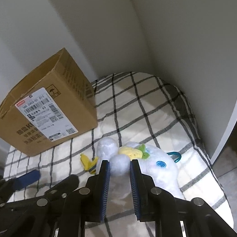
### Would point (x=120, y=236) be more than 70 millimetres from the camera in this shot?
Yes.

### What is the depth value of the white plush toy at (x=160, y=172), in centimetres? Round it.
Approx. 12 centimetres.

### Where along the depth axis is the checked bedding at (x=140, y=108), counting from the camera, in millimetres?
Approx. 272 millimetres.

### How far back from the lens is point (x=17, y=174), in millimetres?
Approx. 301 millimetres.

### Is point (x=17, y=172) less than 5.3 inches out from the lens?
No.

